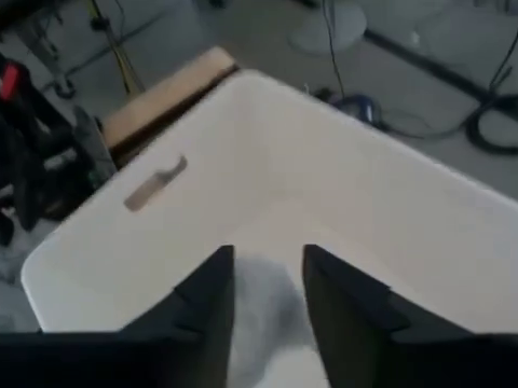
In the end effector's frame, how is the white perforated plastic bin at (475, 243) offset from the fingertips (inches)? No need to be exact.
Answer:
right: 7 inches / down: 3 inches / forward: 6 inches
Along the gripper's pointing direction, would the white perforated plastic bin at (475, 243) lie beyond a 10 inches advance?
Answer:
no
